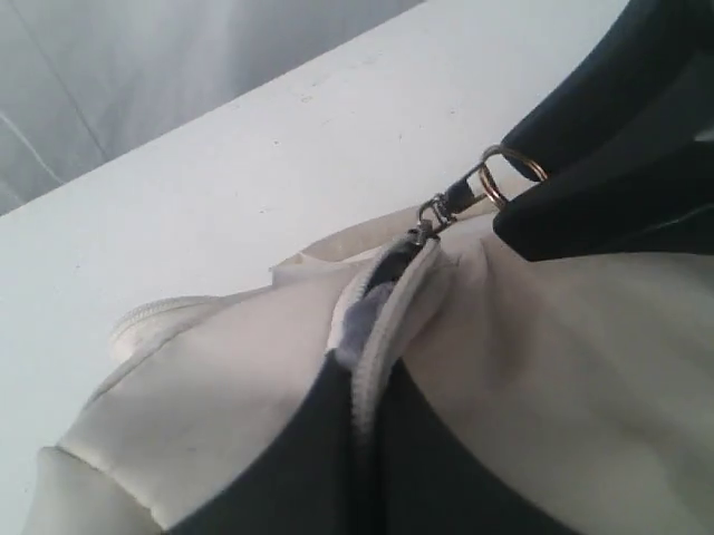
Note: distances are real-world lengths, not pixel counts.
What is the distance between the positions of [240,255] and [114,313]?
3.51 inches

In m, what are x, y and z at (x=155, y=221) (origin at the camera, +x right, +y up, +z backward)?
(-0.148, 0.016, -0.410)

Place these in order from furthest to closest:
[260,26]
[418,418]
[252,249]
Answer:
[260,26]
[252,249]
[418,418]

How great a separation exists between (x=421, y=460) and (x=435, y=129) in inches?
15.30

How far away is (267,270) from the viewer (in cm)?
37.6

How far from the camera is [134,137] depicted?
20.36 inches

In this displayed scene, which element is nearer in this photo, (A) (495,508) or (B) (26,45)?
(A) (495,508)

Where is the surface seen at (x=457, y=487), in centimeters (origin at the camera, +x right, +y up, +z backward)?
(1.3, -3.0, -6.8)

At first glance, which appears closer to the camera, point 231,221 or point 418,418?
point 418,418

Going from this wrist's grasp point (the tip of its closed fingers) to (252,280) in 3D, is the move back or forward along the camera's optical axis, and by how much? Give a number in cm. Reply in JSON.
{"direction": "forward", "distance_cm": 25.3}

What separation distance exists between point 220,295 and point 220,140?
15.1cm

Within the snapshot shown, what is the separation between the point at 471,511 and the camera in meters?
0.063

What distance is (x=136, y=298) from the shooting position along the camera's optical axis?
1.218ft

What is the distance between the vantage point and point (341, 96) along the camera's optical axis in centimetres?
47.5

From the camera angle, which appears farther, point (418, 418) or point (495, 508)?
point (418, 418)

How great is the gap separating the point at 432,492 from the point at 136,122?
1.683 feet

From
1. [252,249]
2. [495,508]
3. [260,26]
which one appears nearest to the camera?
[495,508]

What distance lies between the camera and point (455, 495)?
66 millimetres

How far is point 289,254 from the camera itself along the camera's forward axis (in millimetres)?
382

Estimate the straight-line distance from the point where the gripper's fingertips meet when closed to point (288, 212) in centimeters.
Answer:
29.4

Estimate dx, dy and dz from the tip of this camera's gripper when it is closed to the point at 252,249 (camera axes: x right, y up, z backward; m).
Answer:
(-0.074, 0.027, -0.267)

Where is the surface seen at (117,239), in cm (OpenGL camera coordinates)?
(-17.3, 0.3, -40.3)

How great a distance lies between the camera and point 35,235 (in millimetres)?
409

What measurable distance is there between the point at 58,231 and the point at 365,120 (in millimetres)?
250

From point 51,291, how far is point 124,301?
0.053 metres

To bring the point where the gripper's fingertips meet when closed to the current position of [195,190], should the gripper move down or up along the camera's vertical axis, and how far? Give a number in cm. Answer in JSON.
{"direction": "up", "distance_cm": 7.3}

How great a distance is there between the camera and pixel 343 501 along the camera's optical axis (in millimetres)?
66
